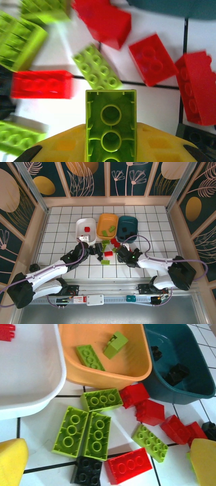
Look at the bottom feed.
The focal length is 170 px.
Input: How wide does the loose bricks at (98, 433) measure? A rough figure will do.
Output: My estimate is 3cm.
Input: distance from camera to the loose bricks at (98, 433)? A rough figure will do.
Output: Around 24cm.
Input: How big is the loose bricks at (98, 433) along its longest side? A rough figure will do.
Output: 6cm, roughly.
